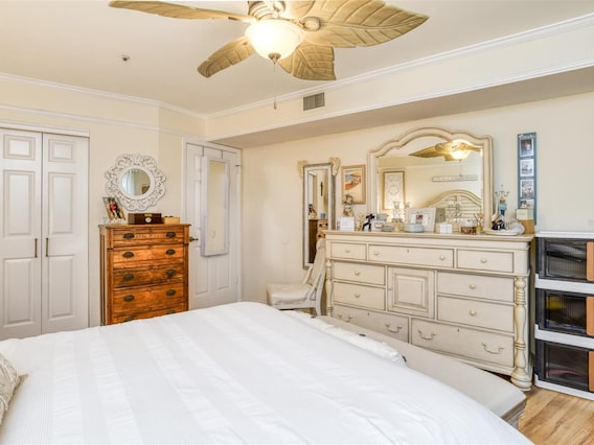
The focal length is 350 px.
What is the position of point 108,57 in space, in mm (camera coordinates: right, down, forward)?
(-1564, -1365, 2886)

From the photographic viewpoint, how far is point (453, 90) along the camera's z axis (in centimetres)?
277

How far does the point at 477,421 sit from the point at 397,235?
2.15 m

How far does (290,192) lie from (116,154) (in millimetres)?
2067

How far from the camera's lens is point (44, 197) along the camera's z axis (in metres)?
3.45

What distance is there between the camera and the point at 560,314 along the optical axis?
2.65m

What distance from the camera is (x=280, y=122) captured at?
3.81 m

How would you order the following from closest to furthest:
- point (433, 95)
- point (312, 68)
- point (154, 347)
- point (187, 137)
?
point (154, 347) < point (312, 68) < point (433, 95) < point (187, 137)

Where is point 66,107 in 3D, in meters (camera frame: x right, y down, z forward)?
(-2.34, -1.17, 3.53)

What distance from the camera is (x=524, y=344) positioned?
2593 millimetres

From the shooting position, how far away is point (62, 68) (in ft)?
10.1

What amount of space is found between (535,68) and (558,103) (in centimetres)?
61

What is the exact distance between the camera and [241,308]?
2164 millimetres

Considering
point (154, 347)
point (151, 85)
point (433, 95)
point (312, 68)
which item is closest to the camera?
point (154, 347)

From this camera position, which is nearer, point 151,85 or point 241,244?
point 151,85

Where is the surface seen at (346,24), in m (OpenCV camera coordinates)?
(0.22, -0.89, 1.59)

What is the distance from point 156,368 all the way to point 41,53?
284cm

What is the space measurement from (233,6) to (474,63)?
1.82 metres

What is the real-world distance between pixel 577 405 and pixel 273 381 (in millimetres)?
2413

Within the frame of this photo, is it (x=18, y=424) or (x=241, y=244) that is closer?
(x=18, y=424)

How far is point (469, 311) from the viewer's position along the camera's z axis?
2.81m

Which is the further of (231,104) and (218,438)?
(231,104)

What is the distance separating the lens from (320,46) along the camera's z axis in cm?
182
